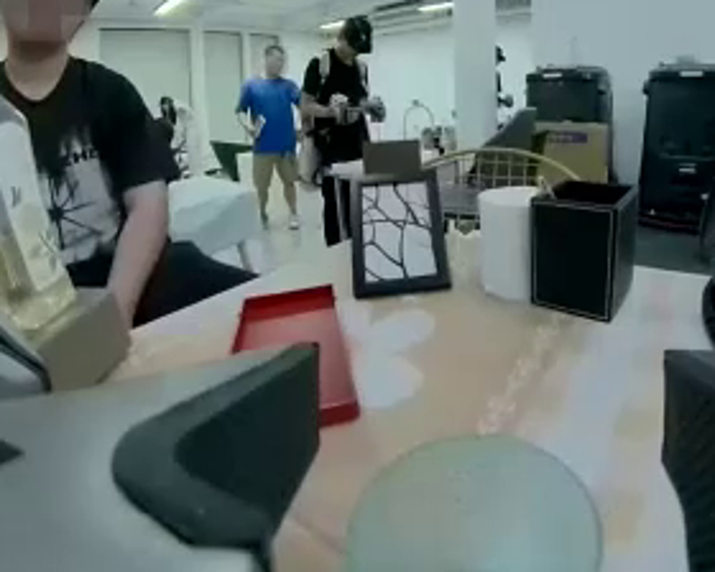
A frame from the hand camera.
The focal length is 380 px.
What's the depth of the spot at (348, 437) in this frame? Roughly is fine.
28 cm
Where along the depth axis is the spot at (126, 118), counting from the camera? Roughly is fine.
72 cm
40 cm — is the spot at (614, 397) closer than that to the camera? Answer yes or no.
Yes
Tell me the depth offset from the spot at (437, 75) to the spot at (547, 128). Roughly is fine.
-235 cm
